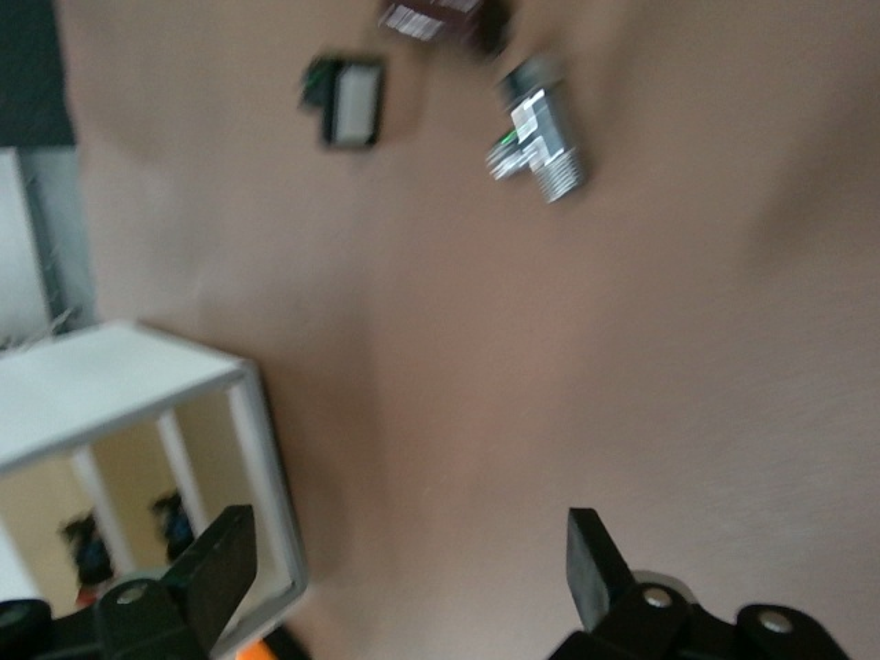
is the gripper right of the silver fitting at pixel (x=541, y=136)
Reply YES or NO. NO
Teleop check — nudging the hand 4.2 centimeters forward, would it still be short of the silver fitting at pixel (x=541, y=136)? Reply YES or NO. YES
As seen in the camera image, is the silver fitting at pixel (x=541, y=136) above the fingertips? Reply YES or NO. YES
